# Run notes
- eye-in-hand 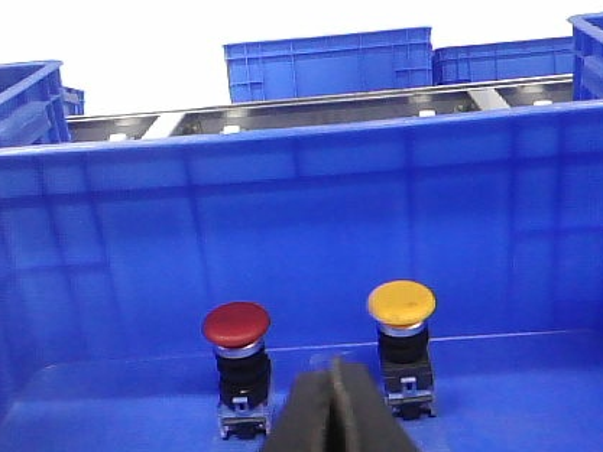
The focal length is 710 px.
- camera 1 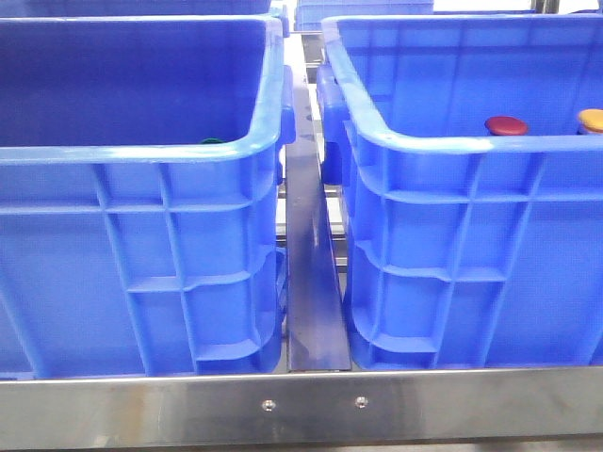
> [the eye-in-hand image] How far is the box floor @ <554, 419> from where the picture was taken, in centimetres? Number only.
41.7
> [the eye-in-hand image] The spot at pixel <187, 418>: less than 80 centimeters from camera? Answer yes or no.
yes
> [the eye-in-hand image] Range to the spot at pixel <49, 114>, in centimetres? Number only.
71.9
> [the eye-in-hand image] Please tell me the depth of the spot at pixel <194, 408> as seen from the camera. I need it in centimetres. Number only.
46.1
